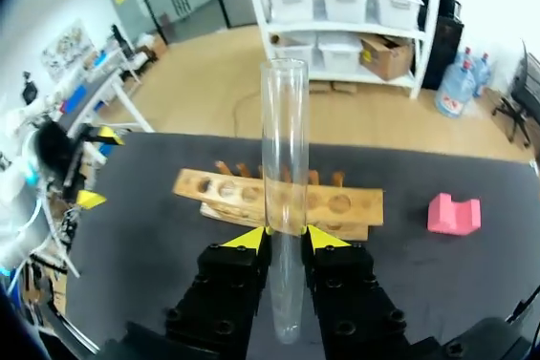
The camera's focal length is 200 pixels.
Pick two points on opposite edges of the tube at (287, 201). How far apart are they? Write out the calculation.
True span ≈ 2.0 cm
Opposite edges: (265, 201), (305, 201)
Span in pixels = 305 - 265 = 40 px
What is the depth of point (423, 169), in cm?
28.2
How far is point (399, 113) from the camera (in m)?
1.343
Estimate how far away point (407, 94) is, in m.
1.443
